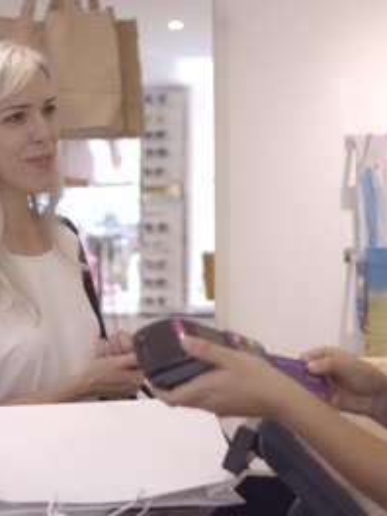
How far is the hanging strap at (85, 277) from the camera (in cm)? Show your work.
Edges: (66, 217), (107, 337)
Physical span ~ 25.6 cm
Span in the image = sqrt((107 - 66)**2 + (337 - 217)**2) = 127 px
Focal length ~ 840 px
Depth = focal length * physical span / span in the image = 840 * 25.6 / 127 = 169.3 cm
